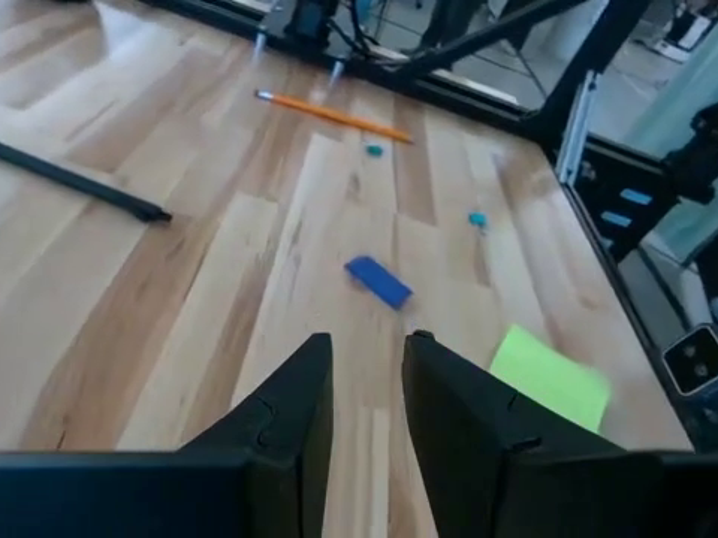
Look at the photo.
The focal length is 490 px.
Question: Does the surface at (271, 245) appear deeper in the image than the surface at (581, 301)? True or false?
Answer: False

Question: How far are the surface at (431, 461) and the surface at (292, 29) from each other, in centimeters?
Answer: Approximately 66.9 cm

Question: Kindly provide the distance between the surface at (645, 208) and the surface at (271, 245). I need it in centimeters.
Answer: Approximately 65.6 cm

Question: How much farther into the scene does the surface at (645, 208) lie than the surface at (431, 461), in centimeters?
Answer: Approximately 68.1 cm

